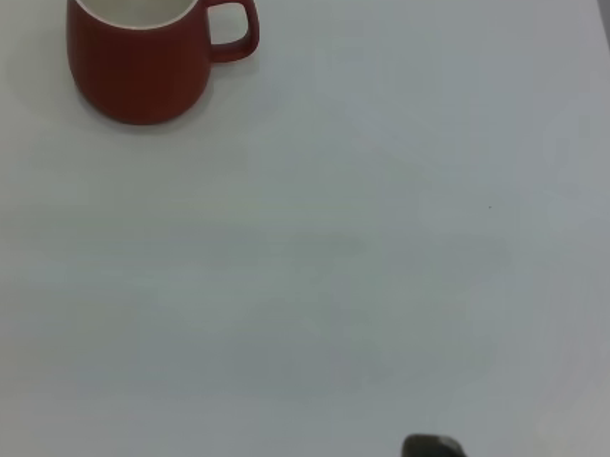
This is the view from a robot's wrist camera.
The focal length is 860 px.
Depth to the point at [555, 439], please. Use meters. around 0.503m
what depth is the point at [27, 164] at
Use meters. around 0.561m
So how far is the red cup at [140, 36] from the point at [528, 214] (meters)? around 0.276m
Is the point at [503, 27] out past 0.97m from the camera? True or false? false
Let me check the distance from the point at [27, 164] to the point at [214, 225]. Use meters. around 0.130m
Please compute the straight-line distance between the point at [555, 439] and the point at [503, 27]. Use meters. around 0.324m
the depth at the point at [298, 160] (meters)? around 0.588m
